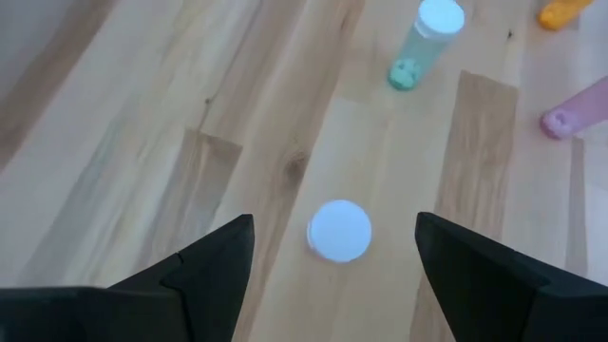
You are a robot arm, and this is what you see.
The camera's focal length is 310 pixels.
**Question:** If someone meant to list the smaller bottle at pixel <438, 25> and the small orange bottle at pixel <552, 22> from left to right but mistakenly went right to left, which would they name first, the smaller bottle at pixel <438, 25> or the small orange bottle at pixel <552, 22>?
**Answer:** The small orange bottle

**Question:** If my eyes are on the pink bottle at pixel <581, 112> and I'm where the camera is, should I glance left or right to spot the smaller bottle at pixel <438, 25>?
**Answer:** Left

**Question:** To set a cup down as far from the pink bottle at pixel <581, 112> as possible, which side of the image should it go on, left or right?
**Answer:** Left

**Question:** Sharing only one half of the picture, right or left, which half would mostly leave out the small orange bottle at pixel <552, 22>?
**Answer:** Left

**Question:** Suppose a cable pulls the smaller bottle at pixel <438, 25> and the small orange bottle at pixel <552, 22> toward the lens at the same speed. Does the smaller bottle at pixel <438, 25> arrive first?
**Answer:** Yes

